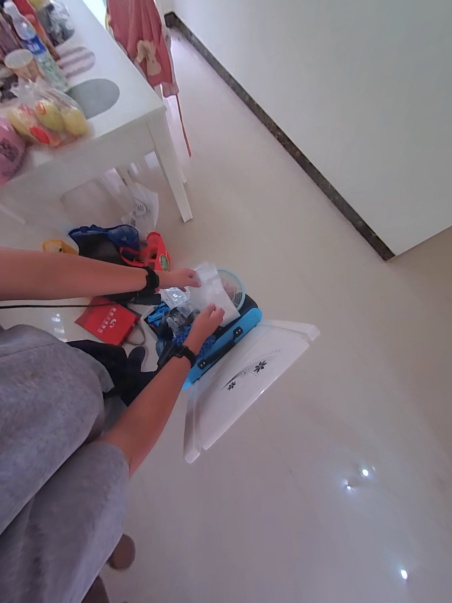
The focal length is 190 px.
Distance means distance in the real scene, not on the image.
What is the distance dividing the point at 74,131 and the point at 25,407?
1.051m

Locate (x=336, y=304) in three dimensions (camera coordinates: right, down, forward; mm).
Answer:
(940, 26, 1609)

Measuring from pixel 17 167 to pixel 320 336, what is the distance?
2.030m

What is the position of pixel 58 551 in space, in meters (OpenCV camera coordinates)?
(-0.133, 0.198, 0.151)

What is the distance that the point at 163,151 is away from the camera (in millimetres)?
986

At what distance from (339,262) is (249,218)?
839 millimetres

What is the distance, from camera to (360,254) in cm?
149.0

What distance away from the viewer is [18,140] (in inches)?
28.38

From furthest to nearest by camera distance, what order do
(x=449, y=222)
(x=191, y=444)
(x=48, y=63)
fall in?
1. (x=449, y=222)
2. (x=48, y=63)
3. (x=191, y=444)

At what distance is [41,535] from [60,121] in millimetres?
1153

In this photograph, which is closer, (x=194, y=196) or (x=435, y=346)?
(x=435, y=346)

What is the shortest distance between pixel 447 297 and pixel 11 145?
228.3 cm

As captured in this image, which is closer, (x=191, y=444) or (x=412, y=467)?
(x=191, y=444)

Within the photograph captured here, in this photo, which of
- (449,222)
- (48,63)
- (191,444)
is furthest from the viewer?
(449,222)

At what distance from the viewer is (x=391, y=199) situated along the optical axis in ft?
4.082

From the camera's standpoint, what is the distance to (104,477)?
22.3 centimetres

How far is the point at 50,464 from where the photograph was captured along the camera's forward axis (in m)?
0.164

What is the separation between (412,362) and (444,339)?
0.221 m

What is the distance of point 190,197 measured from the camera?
158.0 cm

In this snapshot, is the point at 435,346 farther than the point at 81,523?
Yes

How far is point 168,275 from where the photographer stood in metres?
0.539

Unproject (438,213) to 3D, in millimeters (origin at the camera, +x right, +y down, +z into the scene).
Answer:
(1241, -516, 1110)

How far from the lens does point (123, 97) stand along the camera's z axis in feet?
2.872
